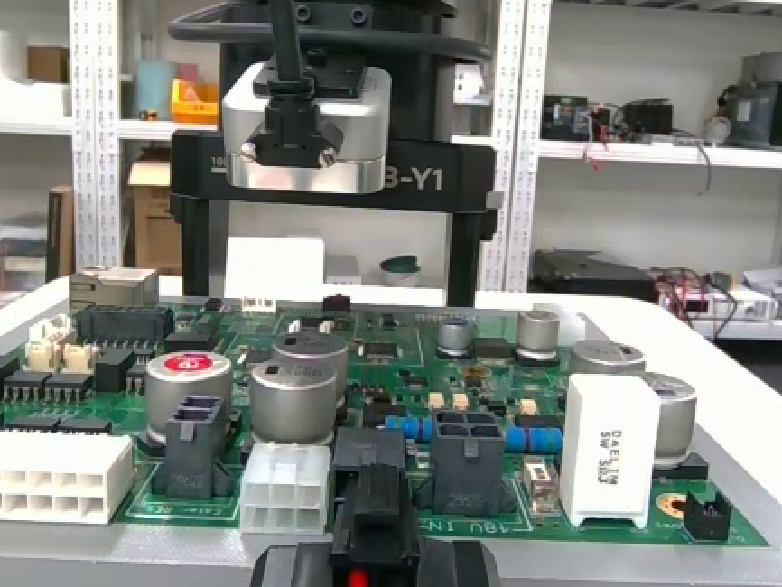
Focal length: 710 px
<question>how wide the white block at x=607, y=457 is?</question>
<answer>17 mm</answer>
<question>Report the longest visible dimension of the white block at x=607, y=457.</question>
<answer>27 mm</answer>
